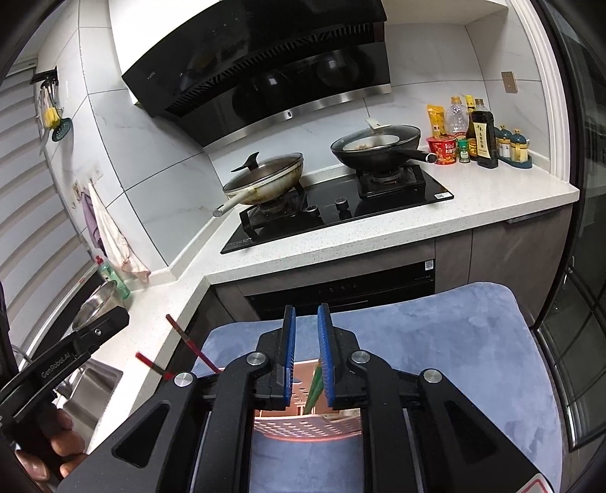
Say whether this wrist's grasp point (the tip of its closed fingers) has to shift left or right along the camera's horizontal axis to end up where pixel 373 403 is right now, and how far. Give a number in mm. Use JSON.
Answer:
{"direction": "right", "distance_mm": 18}

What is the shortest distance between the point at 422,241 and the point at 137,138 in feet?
3.224

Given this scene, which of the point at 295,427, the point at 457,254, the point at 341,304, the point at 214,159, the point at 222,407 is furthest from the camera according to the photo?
the point at 214,159

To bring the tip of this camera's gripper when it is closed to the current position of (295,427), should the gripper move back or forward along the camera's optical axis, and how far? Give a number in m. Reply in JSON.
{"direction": "forward", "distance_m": 0.090}

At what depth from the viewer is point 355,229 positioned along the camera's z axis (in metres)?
0.600

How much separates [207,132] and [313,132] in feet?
1.558

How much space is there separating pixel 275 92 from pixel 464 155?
2.597ft

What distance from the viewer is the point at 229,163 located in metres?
1.067

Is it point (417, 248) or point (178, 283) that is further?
point (178, 283)

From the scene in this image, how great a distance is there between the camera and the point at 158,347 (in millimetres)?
462

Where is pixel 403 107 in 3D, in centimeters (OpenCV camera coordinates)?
(43.3, -65.0, 81.9)

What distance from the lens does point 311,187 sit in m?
1.016

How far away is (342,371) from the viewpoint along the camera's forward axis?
70mm

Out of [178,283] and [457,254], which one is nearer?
[457,254]

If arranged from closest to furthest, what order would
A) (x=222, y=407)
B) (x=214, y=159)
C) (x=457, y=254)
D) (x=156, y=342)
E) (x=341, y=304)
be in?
1. (x=222, y=407)
2. (x=156, y=342)
3. (x=457, y=254)
4. (x=341, y=304)
5. (x=214, y=159)

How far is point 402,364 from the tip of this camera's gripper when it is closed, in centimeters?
28.4

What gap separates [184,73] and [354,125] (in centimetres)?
72.5

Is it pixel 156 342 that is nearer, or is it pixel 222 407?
pixel 222 407

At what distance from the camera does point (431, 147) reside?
78.2 cm

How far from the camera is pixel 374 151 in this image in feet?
2.018

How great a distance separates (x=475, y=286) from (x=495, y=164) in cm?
60.8

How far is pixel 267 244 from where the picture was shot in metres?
0.707

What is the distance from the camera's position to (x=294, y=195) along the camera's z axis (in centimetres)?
88.0

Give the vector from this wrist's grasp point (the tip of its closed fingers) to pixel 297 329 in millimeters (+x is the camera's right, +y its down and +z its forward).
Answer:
(-15, 116, 337)

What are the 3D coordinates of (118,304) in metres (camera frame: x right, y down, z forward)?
(-0.661, 0.175, 0.628)

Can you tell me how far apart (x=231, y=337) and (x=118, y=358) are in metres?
0.383

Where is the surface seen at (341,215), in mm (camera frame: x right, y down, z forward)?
(108, -114, 679)
